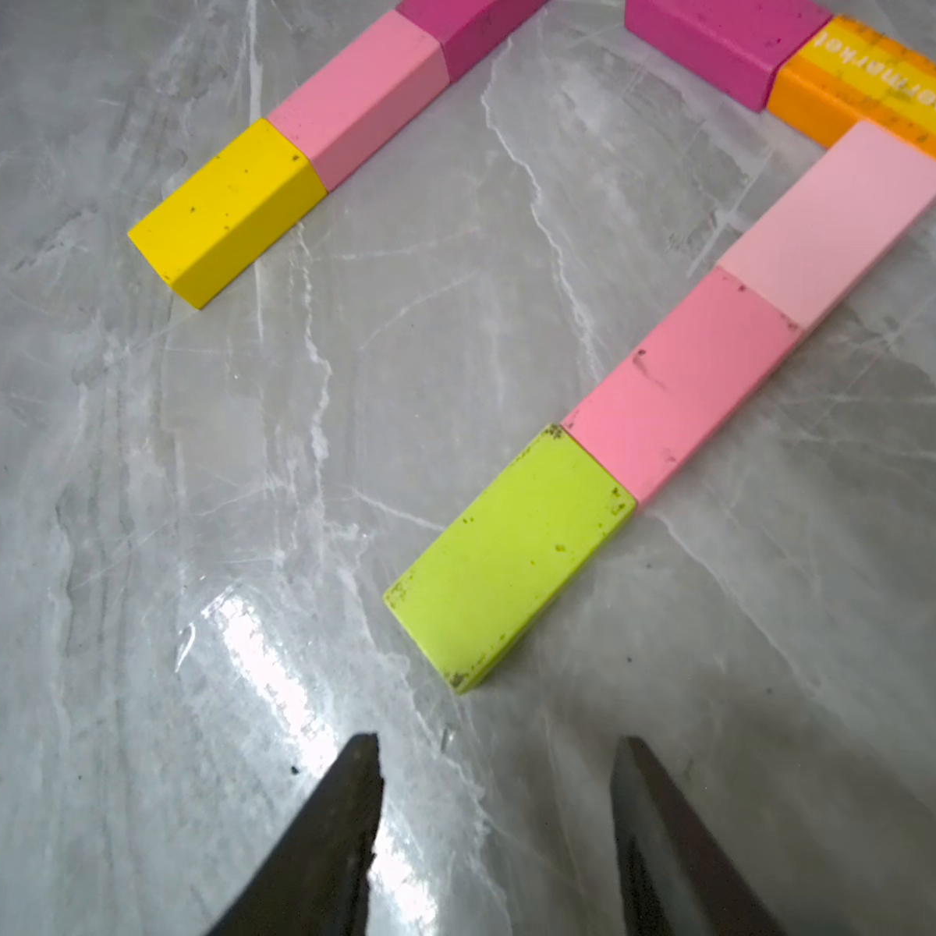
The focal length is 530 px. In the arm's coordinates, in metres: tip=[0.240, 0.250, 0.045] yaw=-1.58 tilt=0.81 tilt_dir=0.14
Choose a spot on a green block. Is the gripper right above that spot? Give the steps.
Green block: at (509, 558)
Going straight down, the gripper lands at: (521, 739)
Error right in the image: about -0.001 m
Error up in the image: about 0.039 m
Image right, in the arm's axes = (cos(yaw), sin(yaw)) = (cos(-1.58), sin(-1.58)) = (-0.009, -1.000)
Image up, in the arm's axes = (-sin(yaw), cos(yaw)) = (1.000, -0.009)
Move = error right * image right + error up * image up = -0.001 * (-0.009, -1.000) + 0.039 * (1.000, -0.009) = (0.039, 0.001) m
Target = tip + move = (0.240, 0.250) + (0.039, 0.001) = (0.279, 0.251) m
Distance to move = sqrt(0.039^2 + 0.001^2) = 0.039 m
Lined up (within 0.02 m)? 0.039 >= 0.02, so no
